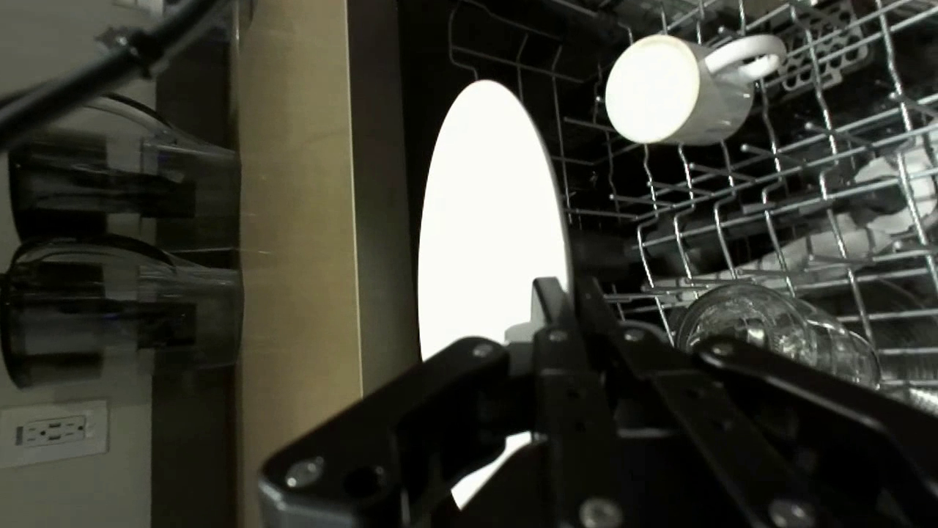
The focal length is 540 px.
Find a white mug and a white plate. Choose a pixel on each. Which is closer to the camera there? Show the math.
White mug: at (678, 86), depth ≈ 40.5 cm
White plate: at (460, 268), depth ≈ 29.1 cm
Depths: 29.1 < 40.5
Closer to the camera: white plate
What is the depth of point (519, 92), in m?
0.579
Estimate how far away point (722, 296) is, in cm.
31.7
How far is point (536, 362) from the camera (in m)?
0.118
